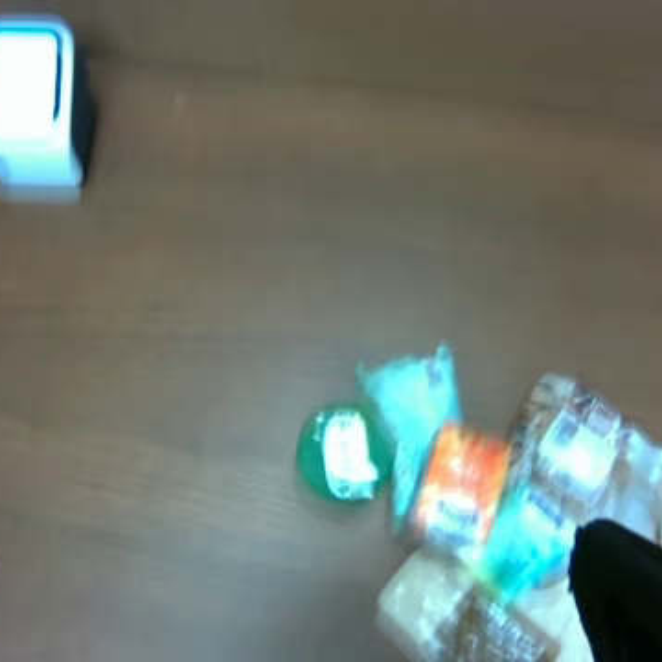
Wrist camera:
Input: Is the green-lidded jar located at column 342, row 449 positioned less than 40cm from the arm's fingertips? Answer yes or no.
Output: yes
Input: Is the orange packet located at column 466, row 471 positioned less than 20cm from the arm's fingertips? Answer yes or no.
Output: no
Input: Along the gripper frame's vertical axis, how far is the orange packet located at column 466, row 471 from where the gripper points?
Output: down: 18.7cm
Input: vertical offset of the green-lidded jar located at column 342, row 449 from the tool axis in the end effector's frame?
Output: down: 17.1cm
